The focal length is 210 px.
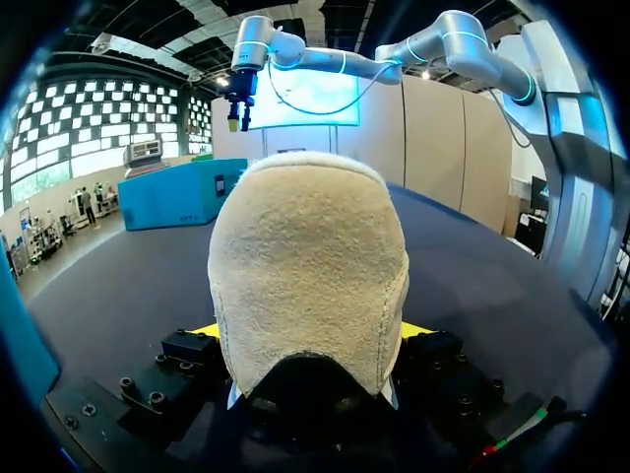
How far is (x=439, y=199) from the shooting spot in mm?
2084

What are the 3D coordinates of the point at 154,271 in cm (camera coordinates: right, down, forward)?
(-22.5, 4.2, 22.9)

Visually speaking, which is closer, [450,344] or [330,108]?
[450,344]

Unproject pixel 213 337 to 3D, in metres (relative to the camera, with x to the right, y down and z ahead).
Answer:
(-0.041, 0.039, 0.072)

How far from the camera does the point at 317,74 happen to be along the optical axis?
1392 millimetres

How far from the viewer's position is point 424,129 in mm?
1798

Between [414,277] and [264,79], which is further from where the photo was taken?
[264,79]

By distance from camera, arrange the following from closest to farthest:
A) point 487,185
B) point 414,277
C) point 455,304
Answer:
point 455,304 < point 414,277 < point 487,185

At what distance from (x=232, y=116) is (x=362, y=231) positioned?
0.55 meters

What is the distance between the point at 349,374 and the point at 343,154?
2.23 metres

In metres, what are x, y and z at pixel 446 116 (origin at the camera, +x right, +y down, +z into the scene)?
(1.506, -1.410, 1.685)

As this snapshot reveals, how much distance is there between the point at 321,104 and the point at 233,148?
1.26 meters

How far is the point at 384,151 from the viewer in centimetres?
196.8

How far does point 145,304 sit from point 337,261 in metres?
0.23

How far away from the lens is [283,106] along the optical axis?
149.3 centimetres

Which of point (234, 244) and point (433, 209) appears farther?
point (433, 209)

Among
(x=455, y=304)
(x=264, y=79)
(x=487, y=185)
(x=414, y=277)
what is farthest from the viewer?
(x=487, y=185)

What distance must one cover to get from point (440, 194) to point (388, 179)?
0.68m

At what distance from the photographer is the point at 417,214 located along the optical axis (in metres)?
0.44

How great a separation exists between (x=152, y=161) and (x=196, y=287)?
332.5 centimetres

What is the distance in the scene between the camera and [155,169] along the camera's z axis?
2.32 meters

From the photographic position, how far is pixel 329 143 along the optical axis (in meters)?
2.01

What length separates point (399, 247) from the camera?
0.06 m
